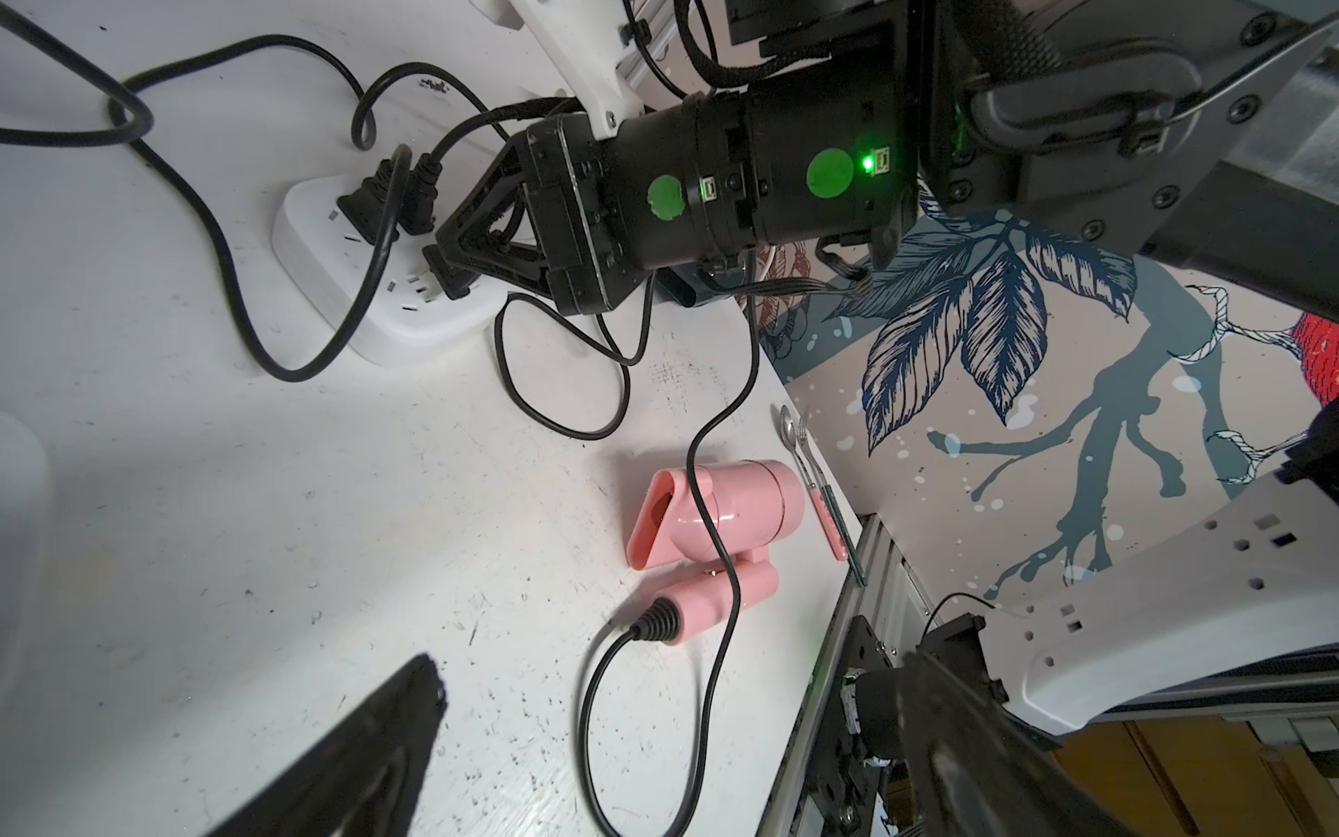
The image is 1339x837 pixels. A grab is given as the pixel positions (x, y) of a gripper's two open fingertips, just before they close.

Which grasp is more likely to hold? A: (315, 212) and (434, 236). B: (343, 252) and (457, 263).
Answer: A

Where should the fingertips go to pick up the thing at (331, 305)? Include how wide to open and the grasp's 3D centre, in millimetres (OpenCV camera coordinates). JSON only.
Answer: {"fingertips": [[333, 151], [432, 218]], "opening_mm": 47, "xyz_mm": [-139, -103, 233]}

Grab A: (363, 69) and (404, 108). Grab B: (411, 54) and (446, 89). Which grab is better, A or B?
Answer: A

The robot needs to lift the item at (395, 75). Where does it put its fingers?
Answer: [[368, 68], [407, 103]]

